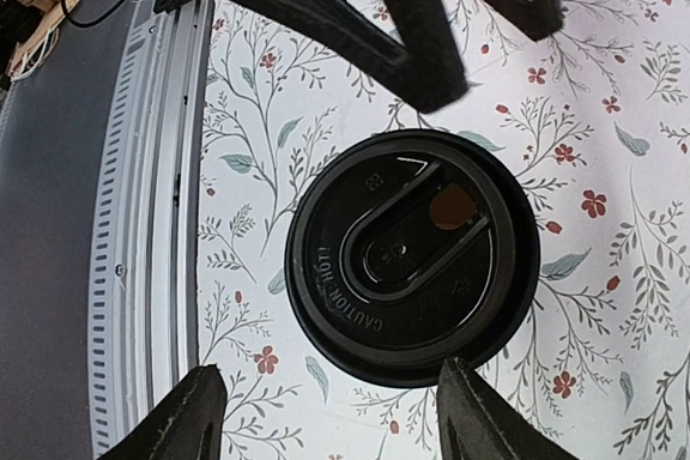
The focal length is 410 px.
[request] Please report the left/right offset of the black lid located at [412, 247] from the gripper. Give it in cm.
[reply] right: 2.6 centimeters
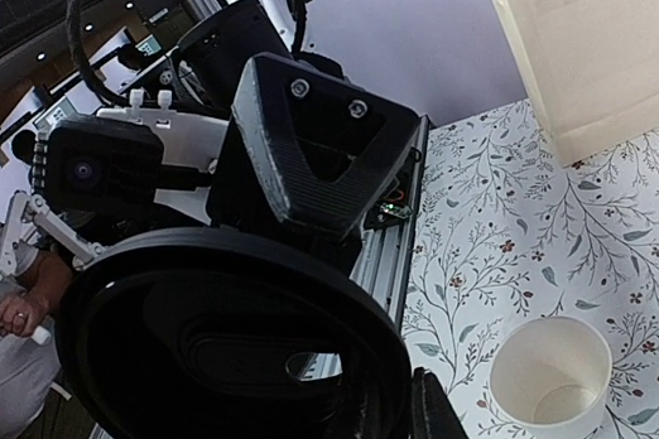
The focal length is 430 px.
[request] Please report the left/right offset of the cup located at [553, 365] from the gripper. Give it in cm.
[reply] right: 13.7 centimeters
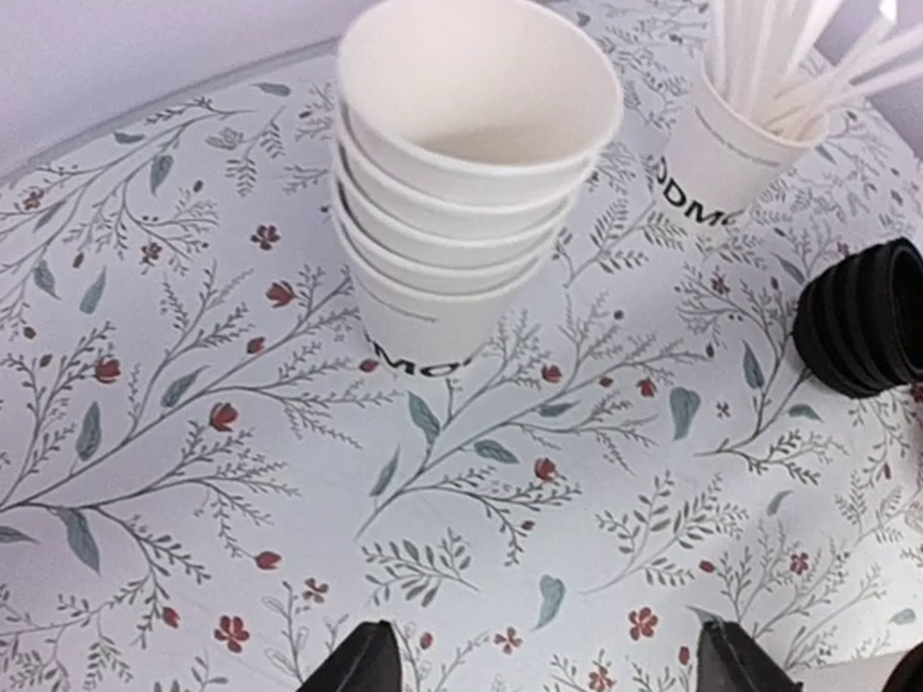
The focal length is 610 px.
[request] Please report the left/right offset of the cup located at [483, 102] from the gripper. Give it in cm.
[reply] left: 2.4 centimeters
